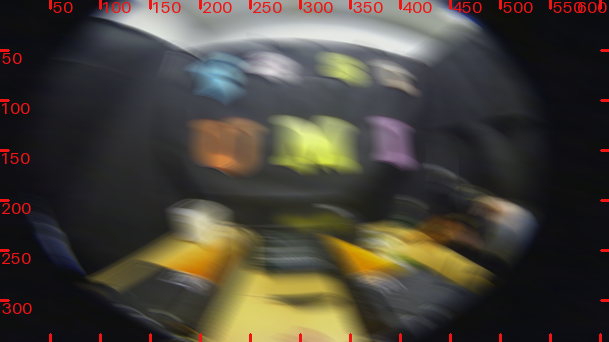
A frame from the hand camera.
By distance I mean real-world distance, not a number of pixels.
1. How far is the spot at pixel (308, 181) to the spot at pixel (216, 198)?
Around 0.475m, point to point.
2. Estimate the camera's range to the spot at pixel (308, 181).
Depth: 0.806m.
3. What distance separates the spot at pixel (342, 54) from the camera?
Roughly 0.867m from the viewpoint.
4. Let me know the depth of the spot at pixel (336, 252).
About 0.117m from the camera.
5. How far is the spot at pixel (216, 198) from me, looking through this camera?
Looks like 0.773m.
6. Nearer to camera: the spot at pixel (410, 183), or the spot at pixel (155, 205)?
The spot at pixel (155, 205) is nearer the lens.
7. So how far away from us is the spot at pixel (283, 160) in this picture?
Roughly 0.810m from the viewpoint.
